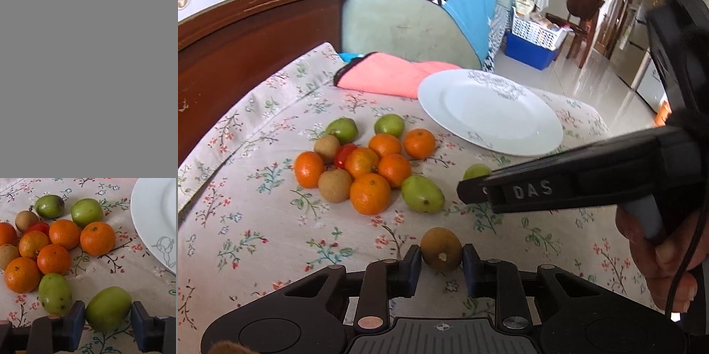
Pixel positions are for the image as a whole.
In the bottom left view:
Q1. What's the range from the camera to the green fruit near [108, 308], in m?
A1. around 0.139 m

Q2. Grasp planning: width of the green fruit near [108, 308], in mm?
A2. around 24 mm

